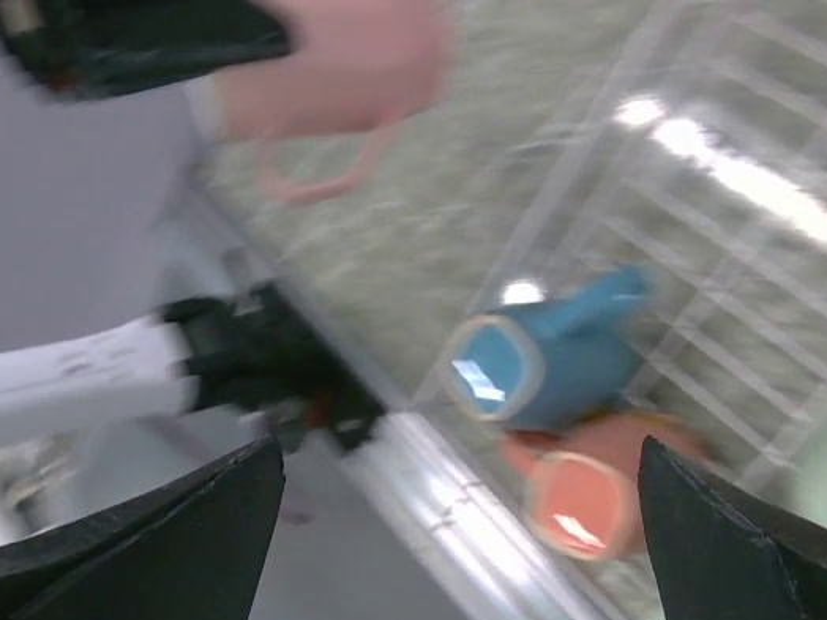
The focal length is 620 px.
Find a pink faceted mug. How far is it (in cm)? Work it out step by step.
Location: (366, 63)
Edges: (213, 101), (434, 101)
Size in pixels = 434 − 213 = 221 px
True size ≈ 10.2 cm
Depth = focal length × true size ÷ size in pixels = 620 × 10.2 ÷ 221 = 28.6 cm
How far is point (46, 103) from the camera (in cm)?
56.6
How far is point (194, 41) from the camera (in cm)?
23.0
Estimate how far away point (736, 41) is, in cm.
39.1
